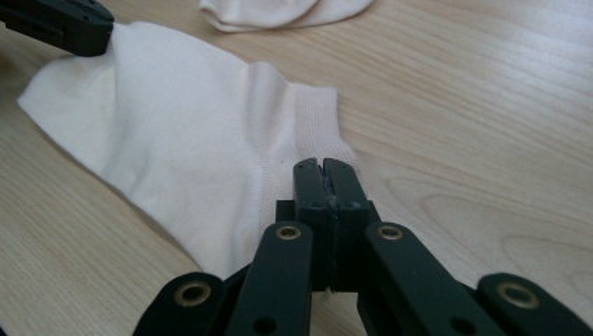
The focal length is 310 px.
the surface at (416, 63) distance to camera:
0.149m
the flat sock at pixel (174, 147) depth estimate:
0.110m
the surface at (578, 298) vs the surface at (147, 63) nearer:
the surface at (578, 298)
